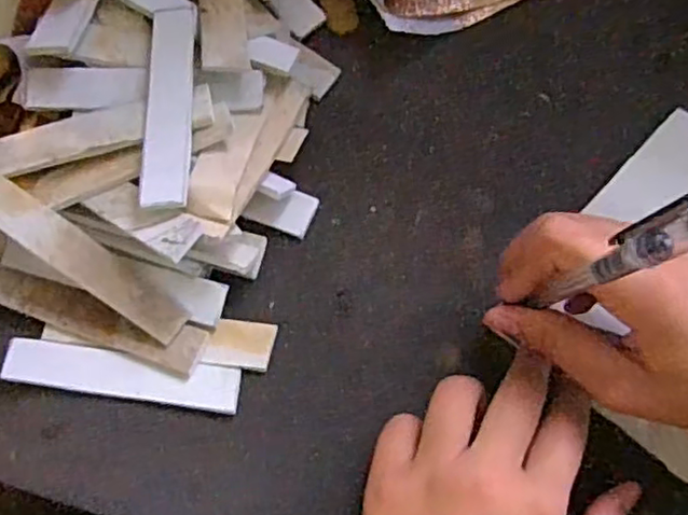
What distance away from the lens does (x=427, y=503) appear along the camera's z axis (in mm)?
263

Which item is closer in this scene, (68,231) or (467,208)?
(68,231)

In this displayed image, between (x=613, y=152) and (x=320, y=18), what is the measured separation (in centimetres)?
16.5

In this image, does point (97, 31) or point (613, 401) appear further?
point (97, 31)

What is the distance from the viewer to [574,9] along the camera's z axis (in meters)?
0.38

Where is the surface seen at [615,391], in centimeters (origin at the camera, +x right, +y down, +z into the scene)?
(10.1, 5.0, 26.2)

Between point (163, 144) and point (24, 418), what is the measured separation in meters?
0.14

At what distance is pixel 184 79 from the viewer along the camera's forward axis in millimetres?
315

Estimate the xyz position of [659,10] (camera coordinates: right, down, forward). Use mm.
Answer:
(163, -128, 364)

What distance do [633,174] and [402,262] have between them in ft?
0.40

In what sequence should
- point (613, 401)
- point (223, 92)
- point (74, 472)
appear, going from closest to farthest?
point (613, 401)
point (74, 472)
point (223, 92)

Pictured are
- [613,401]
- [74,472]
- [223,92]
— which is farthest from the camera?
[223,92]

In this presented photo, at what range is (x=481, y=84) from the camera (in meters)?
0.37

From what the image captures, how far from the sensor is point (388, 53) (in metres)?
0.37

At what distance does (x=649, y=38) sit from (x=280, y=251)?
0.721ft

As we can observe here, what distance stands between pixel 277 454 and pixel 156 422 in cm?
5.5

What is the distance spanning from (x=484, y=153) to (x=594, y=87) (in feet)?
0.23

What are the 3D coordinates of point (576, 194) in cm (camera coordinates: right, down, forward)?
(11.4, -3.1, 34.5)

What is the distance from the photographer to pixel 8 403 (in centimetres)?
32.2

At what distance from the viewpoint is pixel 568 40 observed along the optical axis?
1.228 feet

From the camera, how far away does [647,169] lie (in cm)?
34.3

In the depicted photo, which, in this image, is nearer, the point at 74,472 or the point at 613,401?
the point at 613,401

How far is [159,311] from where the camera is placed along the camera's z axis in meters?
0.31
